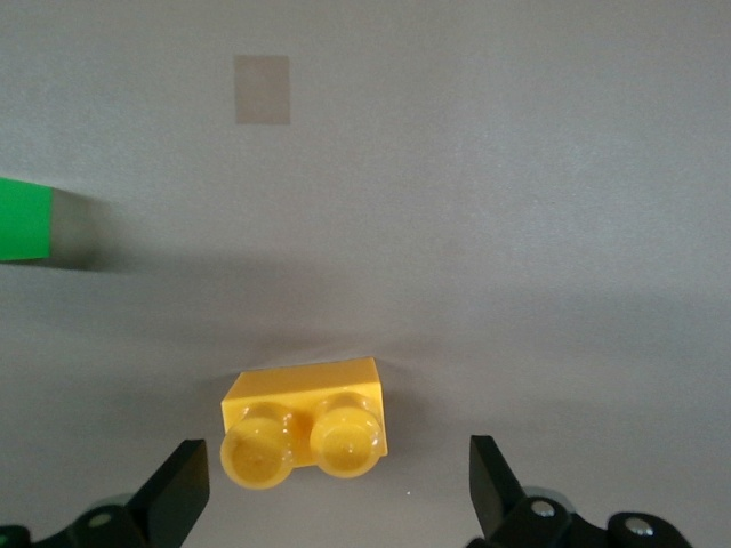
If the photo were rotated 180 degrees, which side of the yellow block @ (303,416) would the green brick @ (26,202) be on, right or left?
Right
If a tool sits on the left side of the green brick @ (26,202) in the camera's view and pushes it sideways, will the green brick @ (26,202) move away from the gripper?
No
